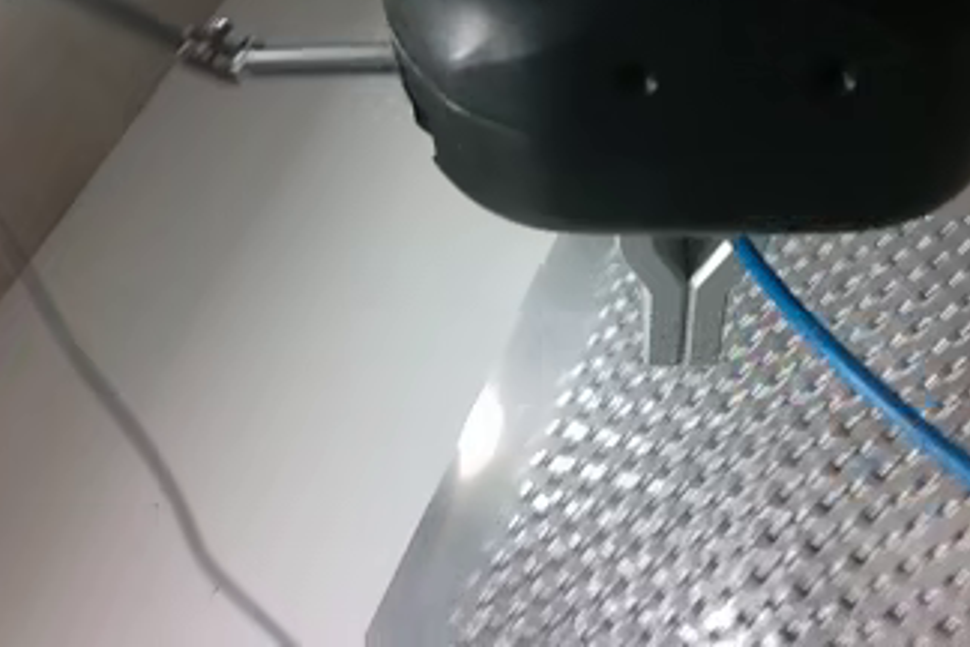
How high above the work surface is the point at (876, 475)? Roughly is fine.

~0 mm

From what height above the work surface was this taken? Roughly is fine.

~383 mm

